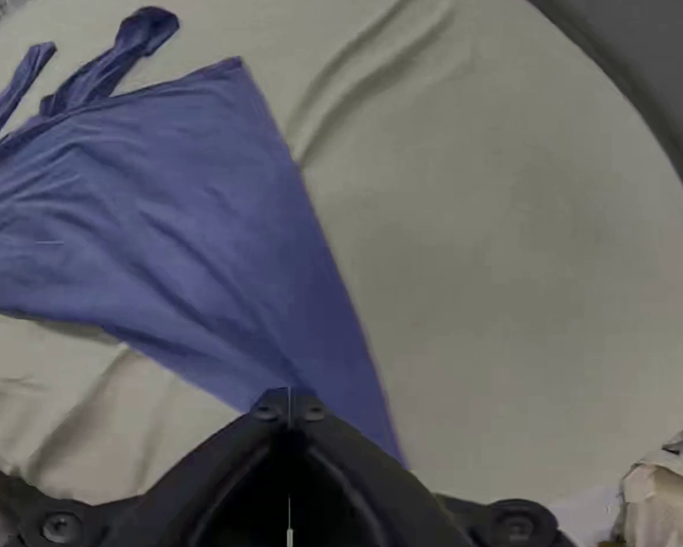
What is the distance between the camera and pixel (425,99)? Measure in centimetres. Around 32.1 cm.
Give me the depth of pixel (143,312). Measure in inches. Around 8.0 in.
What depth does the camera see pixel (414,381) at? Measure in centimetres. Around 20.8 cm.
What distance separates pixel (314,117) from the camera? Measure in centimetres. Around 29.1 cm.
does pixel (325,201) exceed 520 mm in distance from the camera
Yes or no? No.
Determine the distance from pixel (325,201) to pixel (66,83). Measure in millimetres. Around 428 mm.
